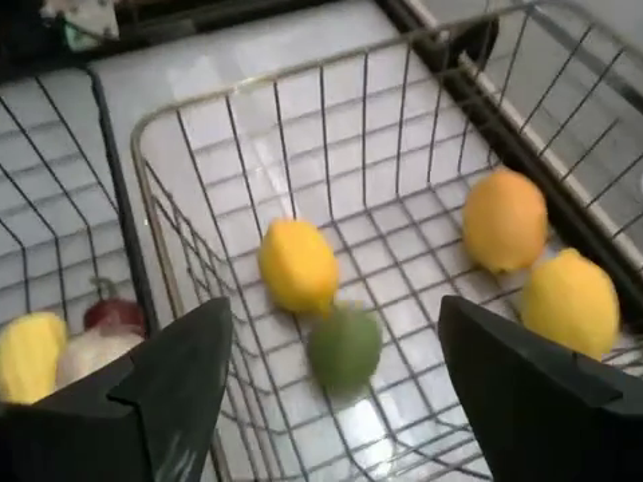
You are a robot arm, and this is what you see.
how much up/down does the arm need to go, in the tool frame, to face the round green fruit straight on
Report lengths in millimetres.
down by 86
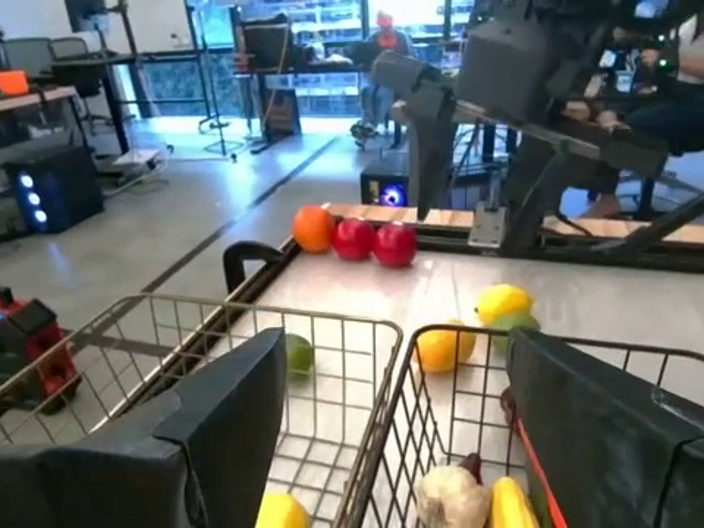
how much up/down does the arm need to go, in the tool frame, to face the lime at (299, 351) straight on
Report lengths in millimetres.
down by 205
